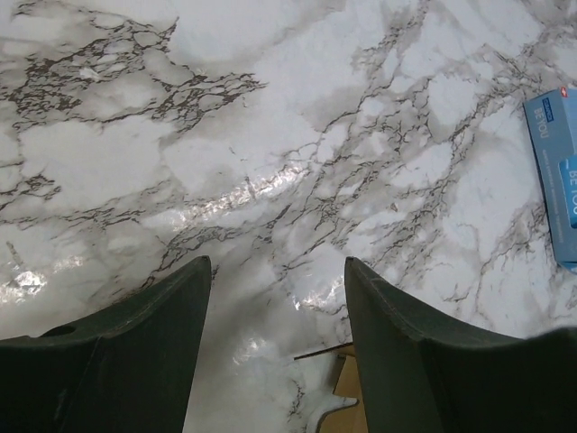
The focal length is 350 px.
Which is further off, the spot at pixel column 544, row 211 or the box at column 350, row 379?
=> The spot at pixel column 544, row 211.
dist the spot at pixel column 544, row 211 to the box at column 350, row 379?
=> About 264 millimeters.
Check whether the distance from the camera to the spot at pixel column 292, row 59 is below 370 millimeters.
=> Yep.
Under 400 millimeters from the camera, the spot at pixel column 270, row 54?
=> Yep.
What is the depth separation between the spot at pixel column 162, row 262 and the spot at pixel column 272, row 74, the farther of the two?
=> About 44 millimeters.
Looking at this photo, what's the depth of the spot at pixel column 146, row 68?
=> About 179 millimeters.
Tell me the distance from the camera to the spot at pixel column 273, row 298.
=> About 194 millimeters.
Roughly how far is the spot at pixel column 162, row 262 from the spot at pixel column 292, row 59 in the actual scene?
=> About 147 millimeters.
